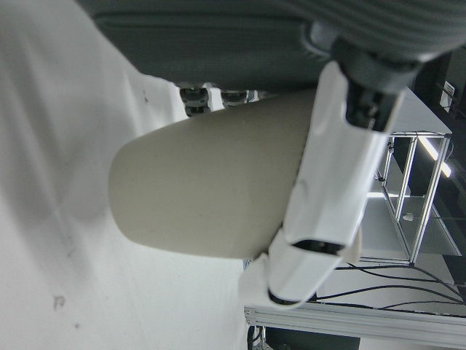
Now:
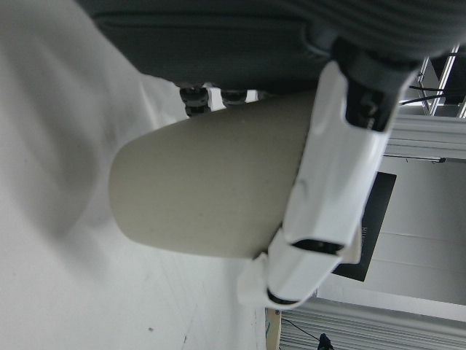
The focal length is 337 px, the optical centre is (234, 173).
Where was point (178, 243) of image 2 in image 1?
moved
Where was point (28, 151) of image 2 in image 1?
out of view
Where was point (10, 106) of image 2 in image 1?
out of view
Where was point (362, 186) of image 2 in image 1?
on the gripper
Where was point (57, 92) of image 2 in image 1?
out of view
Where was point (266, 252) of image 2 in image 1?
on the gripper
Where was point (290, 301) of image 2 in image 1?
on the gripper
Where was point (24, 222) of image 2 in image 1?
out of view
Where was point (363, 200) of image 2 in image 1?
on the gripper
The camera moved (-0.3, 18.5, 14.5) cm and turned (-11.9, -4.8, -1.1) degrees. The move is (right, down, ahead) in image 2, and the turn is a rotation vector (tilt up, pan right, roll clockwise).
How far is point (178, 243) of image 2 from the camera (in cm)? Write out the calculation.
Match in image 1: it moved, so can't triangulate
Depth by eye ≈ 13.1 cm
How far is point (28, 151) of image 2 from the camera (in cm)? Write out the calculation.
Match in image 1: out of view, so can't triangulate
Depth by eye ≈ 13.4 cm
